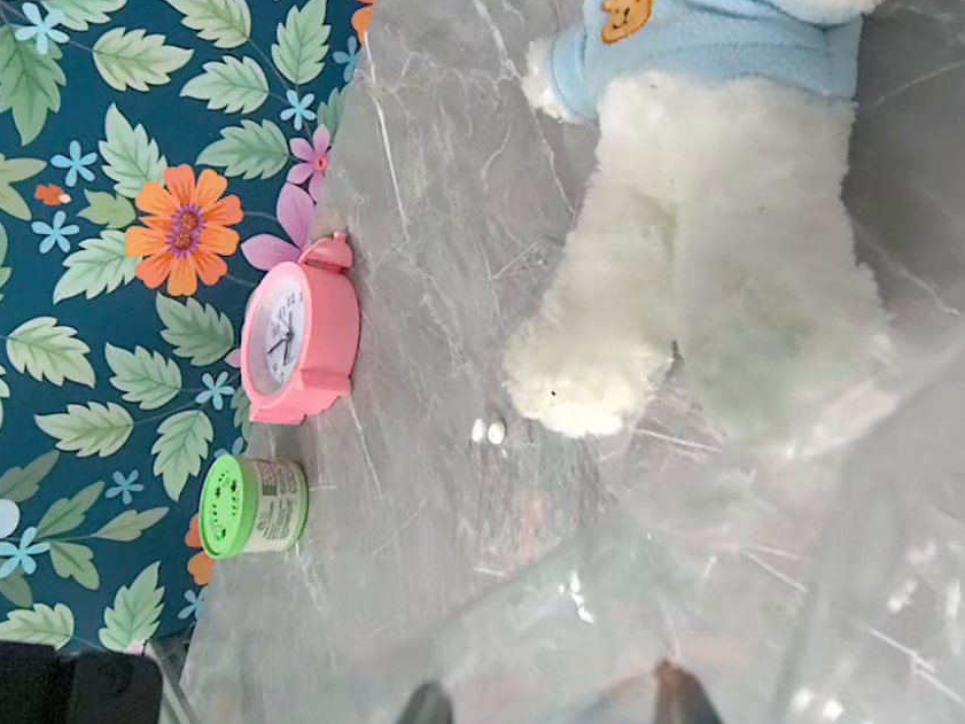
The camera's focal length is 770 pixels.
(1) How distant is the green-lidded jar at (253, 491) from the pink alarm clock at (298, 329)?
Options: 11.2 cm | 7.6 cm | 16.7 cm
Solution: 11.2 cm
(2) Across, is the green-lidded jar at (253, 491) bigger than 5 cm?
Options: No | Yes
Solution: Yes
